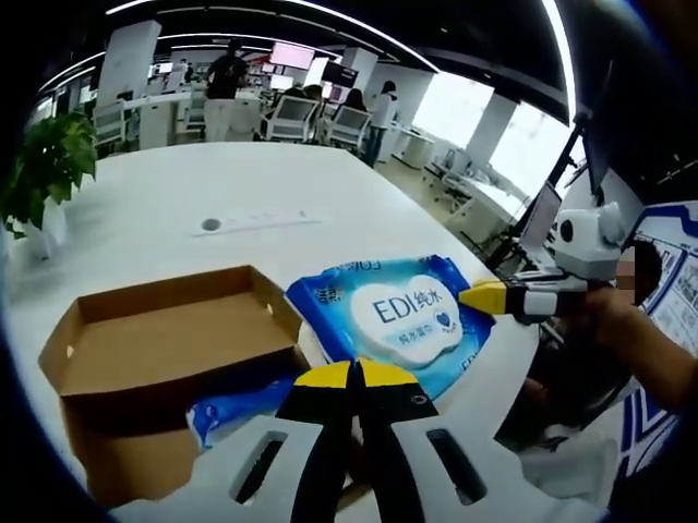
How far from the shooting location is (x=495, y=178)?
3838mm

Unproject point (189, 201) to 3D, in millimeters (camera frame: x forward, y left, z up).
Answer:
(416, 386, 134)

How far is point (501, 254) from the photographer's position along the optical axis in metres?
0.766

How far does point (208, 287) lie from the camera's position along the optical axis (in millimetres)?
264

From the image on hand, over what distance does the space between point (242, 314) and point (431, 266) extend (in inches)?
8.53

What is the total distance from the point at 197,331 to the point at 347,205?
0.502 m

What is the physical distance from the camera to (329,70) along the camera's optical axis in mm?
2677

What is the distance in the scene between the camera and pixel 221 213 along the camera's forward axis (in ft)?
1.399

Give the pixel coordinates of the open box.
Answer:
(164, 349)

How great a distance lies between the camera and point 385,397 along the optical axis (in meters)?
0.074

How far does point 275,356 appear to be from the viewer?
0.617 feet

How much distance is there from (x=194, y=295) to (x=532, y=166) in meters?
5.051

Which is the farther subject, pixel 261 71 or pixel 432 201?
pixel 261 71

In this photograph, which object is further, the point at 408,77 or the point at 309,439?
the point at 408,77

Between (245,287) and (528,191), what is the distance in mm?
4871

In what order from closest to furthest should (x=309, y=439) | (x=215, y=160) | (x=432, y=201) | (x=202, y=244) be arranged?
(x=309, y=439), (x=202, y=244), (x=215, y=160), (x=432, y=201)

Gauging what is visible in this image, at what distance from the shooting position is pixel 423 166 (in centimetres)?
444.1

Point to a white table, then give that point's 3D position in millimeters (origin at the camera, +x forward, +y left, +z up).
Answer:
[164, 207], at (370, 430, 115)

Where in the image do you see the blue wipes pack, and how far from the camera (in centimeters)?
(398, 316), 15.3 centimeters

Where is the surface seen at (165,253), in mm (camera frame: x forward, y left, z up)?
(298, 333, 10)
